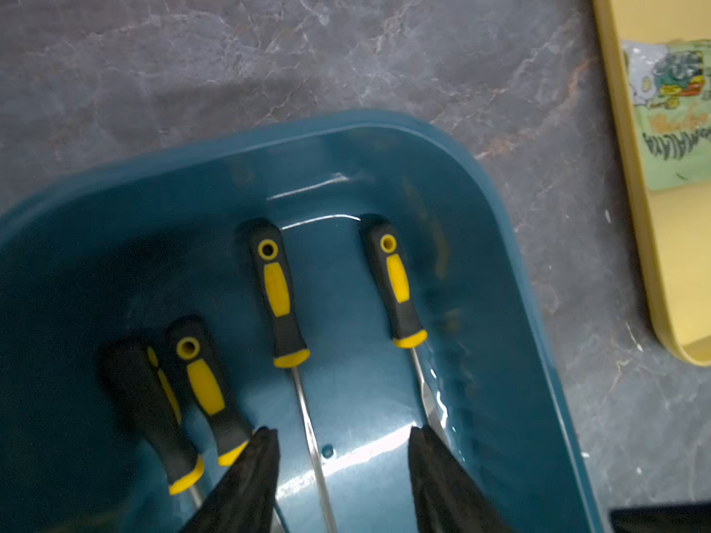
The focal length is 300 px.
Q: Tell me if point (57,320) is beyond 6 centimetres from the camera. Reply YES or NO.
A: YES.
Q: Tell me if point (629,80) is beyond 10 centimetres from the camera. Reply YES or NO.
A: YES.
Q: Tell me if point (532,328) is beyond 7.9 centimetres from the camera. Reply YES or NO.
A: YES.
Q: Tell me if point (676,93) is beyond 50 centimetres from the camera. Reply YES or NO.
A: NO.
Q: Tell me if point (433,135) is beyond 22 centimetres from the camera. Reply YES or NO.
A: NO.
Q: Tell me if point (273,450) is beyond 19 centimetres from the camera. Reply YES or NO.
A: NO.
